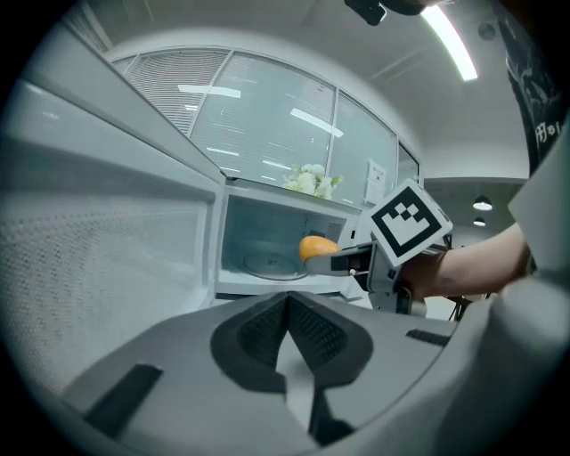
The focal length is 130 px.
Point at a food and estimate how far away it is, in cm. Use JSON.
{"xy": [318, 247], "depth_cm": 22.0}
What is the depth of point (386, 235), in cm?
11.5
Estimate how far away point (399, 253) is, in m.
0.103
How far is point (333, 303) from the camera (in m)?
0.082
